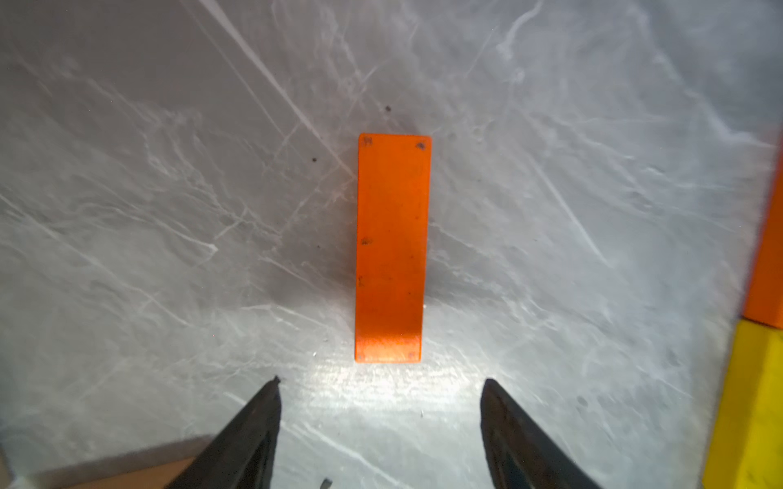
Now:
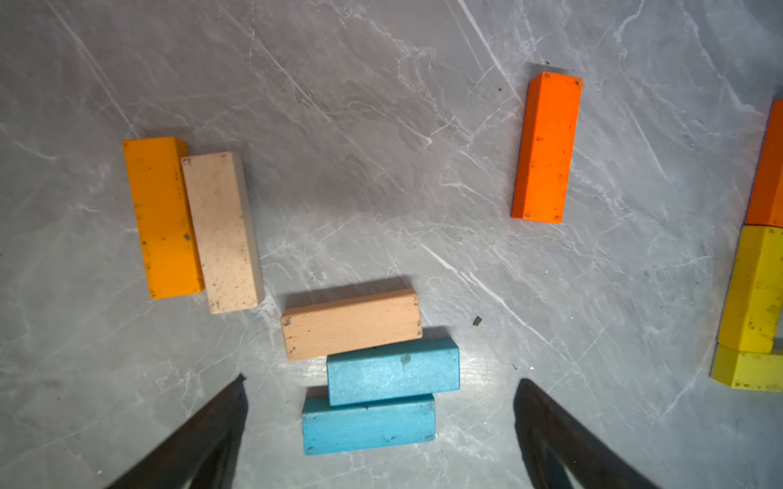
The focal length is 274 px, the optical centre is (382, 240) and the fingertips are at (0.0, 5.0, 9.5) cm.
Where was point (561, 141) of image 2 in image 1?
[404, 240]
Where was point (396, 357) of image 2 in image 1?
out of view
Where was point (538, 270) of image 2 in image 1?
[409, 411]
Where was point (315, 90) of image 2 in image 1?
[23, 195]
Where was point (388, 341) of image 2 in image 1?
out of view
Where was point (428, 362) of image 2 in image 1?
out of view
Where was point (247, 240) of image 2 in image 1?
out of view
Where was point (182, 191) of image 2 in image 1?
out of view
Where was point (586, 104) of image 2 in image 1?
[461, 164]
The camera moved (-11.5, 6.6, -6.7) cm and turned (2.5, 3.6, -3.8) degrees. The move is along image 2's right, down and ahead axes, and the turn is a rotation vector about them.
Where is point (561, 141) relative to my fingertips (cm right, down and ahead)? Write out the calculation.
Same point in image 1: (404, 240)
Lens distortion: small
With the camera's turn undone = (404, 240) rotated by (-2.5, -3.6, 3.8) degrees = (386, 253)
Disparity in x = 386 - 561 = -175 px
Pixels from centre = 386 - 382 = 4 px
Depth = (focal length * move right - pixels from centre * move ahead) / disparity = (274 * (-11.5) - 4 * (-6.7)) / (-175) = (-3151 - (-26.8)) / (-175) = -3124.2 / (-175) = 17.9 cm
Right of the camera ≈ 11.7 cm
Down from the camera ≈ -6.0 cm
Offset = (right, down, depth) - fingertips = (11.7, -6.0, 17.9) - (0.0, 5.0, 9.5) = (11.7, -11.0, 8.4) cm
Between the fingers? no
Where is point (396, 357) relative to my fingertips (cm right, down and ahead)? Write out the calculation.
Same point in image 1: out of view, so can't triangulate
Depth by eye ≈ 18.3 cm
Right of the camera ≈ 0.9 cm
Down from the camera ≈ 7.4 cm
Offset = (right, down, depth) - fingertips = (0.9, 7.4, 18.3) - (0.0, 5.0, 9.5) = (0.9, 2.4, 8.8) cm
Between the fingers? no
